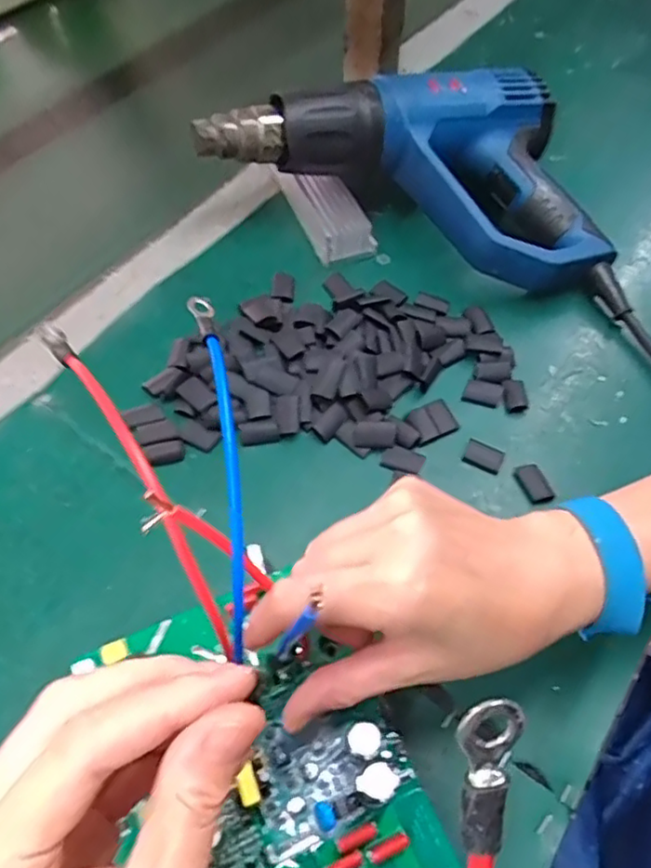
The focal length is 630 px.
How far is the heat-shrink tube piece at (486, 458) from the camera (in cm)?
38.9
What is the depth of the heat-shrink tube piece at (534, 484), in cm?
37.7
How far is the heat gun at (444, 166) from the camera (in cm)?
47.5
